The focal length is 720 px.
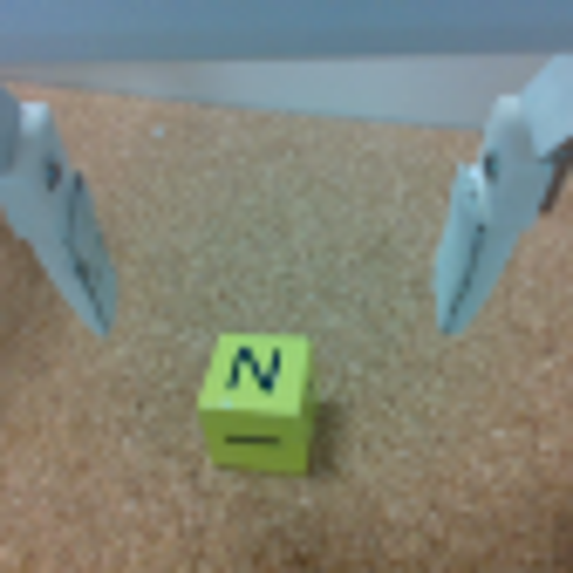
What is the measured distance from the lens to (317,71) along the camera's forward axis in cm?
43.8

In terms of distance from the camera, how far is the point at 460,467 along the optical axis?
9.89 inches

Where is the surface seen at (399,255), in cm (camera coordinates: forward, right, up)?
(33.8, 5.0, 1.5)

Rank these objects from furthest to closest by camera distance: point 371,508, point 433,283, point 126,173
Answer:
point 126,173 → point 433,283 → point 371,508

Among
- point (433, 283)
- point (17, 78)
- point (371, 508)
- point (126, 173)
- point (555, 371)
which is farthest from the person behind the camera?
point (17, 78)

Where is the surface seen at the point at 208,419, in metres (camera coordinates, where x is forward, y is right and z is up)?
(0.242, -0.029, -0.045)

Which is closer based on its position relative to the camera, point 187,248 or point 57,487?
point 57,487

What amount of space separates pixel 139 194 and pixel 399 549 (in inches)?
9.59

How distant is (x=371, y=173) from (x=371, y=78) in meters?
0.073

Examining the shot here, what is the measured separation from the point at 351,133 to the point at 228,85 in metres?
0.094

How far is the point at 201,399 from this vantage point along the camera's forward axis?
24.1 centimetres

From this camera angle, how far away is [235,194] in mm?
387

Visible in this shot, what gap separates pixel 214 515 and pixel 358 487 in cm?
5.0

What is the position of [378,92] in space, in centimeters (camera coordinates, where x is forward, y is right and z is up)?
(43.0, 5.1, 11.7)

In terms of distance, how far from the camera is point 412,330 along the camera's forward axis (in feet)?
0.988

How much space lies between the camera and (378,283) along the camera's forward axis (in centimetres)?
32.5

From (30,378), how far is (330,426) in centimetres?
12.8

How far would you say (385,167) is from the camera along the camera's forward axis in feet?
1.295

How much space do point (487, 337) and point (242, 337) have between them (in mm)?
105

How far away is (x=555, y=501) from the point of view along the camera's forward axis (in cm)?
23.8

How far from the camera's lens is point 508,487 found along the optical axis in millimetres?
244

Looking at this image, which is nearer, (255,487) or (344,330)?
(255,487)

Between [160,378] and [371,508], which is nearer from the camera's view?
[371,508]
